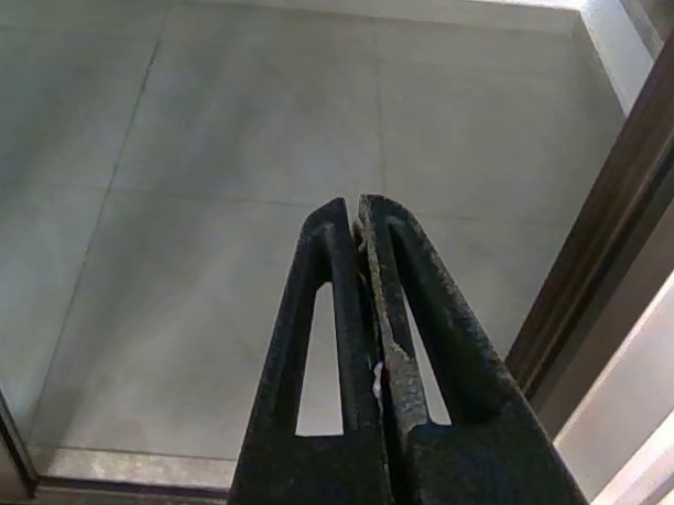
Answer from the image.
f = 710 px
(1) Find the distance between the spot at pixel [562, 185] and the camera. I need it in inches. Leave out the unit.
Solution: 63.8
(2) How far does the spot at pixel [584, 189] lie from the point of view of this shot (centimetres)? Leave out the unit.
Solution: 161.5
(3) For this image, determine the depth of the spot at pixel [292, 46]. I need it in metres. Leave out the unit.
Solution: 1.867
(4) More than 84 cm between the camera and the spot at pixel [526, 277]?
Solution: yep
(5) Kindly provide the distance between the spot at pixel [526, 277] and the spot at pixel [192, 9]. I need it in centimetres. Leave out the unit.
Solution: 116.8
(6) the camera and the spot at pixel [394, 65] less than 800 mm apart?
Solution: nope
